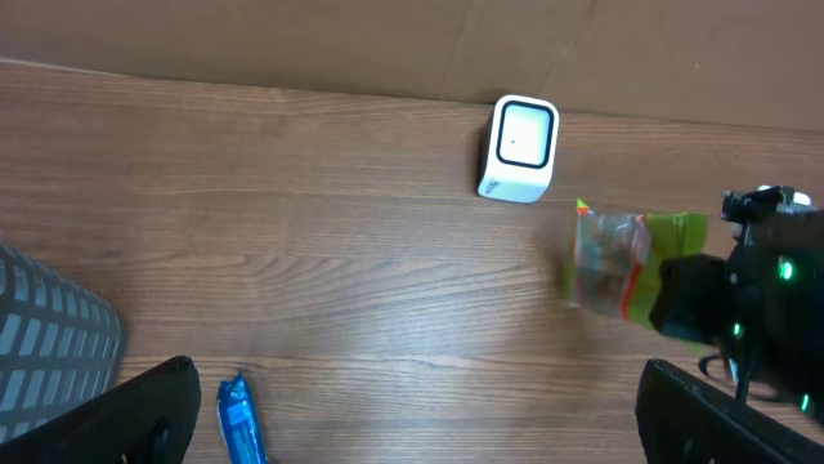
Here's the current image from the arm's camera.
Prompt: Which way is the grey basket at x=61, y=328 from the fingertips, left or right, and how far? I need it in m.
Response: It comes to 0.284 meters to the left.

Prompt: What forward advance puts the fingertips level with the grey basket? I need it in m.
Response: The grey basket is 0.193 meters ahead.

